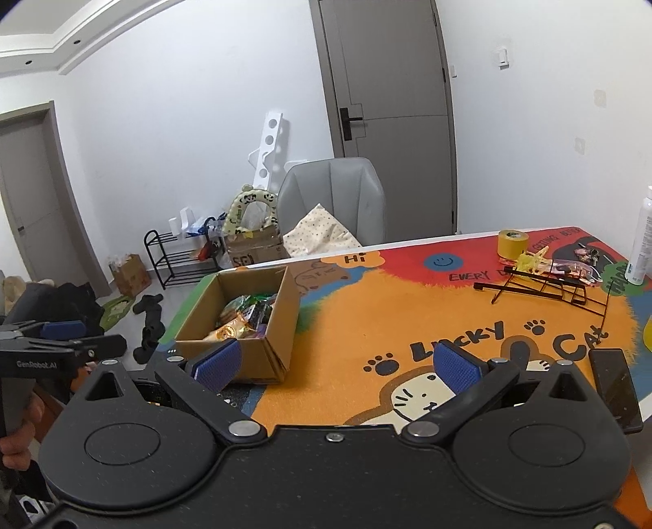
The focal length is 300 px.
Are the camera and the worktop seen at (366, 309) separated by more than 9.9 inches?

yep

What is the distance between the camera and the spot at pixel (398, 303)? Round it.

58 centimetres, roughly.

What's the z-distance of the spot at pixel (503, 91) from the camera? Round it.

110 centimetres from the camera.

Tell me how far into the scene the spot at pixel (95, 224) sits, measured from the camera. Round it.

Depth: 223 centimetres.

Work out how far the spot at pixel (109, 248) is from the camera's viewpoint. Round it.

Close to 238 centimetres.

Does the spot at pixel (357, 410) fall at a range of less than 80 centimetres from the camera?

yep

